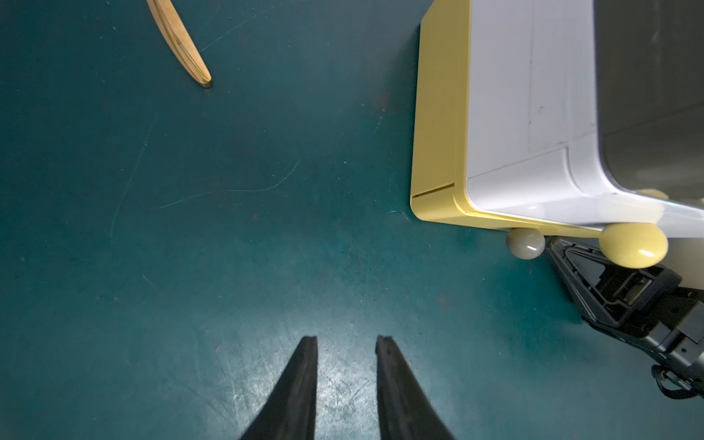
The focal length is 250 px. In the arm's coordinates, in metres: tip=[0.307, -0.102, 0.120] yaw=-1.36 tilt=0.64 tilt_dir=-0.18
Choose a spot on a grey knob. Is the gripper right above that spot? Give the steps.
Grey knob: at (525, 243)
Going straight down, the gripper lands at: (313, 299)
Error right in the picture ~ 0.183 m
Error up in the picture ~ 0.040 m
Picture right, in the arm's axes = (cos(yaw), sin(yaw)) = (cos(-1.36), sin(-1.36)) = (0.209, -0.978)
Picture up, in the arm's axes = (-sin(yaw), cos(yaw)) = (0.978, 0.209)
Move = error right * picture right + error up * picture up = 0.183 * (0.209, -0.978) + 0.040 * (0.978, 0.209) = (0.077, -0.171) m
Target = tip + move = (0.307, -0.102) + (0.077, -0.171) = (0.384, -0.273) m
Distance to move = sqrt(0.077**2 + (-0.171)**2) = 0.188 m
Lined up (within 0.02 m)? 0.188 >= 0.02, so no
